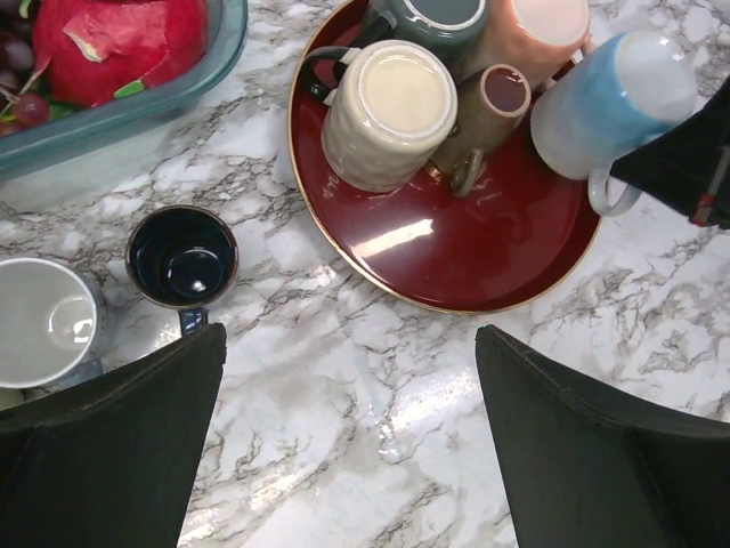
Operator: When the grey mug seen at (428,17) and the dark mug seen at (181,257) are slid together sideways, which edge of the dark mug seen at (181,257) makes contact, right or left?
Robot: right
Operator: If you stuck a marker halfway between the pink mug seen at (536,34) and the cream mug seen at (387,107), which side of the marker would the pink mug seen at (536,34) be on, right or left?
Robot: right
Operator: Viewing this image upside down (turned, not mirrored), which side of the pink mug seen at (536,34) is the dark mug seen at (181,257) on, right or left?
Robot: right
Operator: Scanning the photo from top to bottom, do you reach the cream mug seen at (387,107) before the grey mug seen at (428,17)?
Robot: no
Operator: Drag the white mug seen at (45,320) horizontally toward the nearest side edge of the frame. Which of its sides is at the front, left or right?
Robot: left
